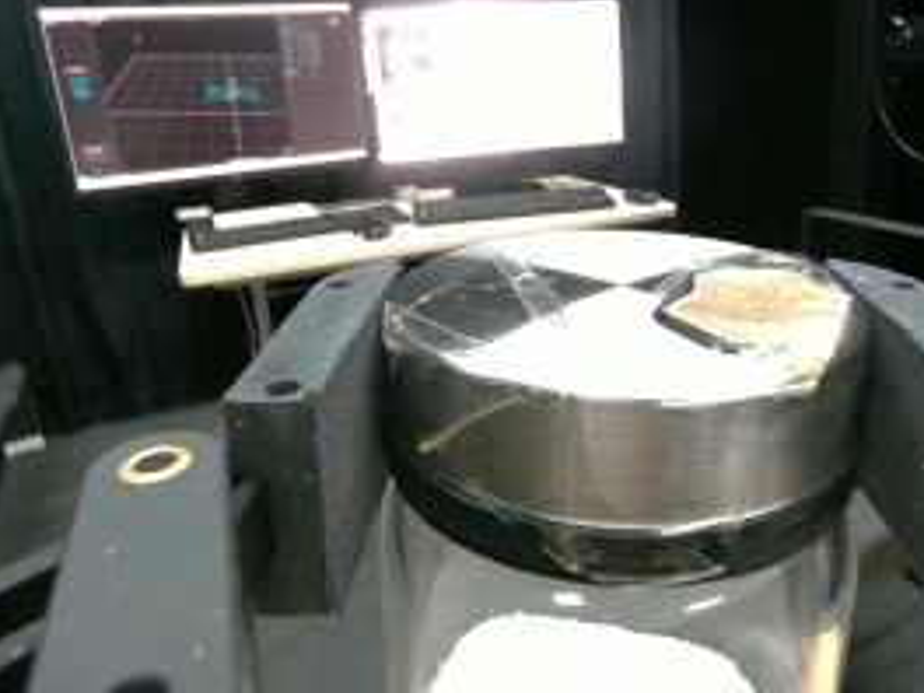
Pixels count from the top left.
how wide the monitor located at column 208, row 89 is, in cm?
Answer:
Around 39.6 centimeters, I'd say.
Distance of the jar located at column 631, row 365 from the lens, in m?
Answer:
Its depth is about 0.075 meters.
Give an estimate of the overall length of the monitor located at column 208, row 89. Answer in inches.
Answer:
Looks like 26.6 inches.
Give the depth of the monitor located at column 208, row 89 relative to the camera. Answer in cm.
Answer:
Around 179.2 centimeters.
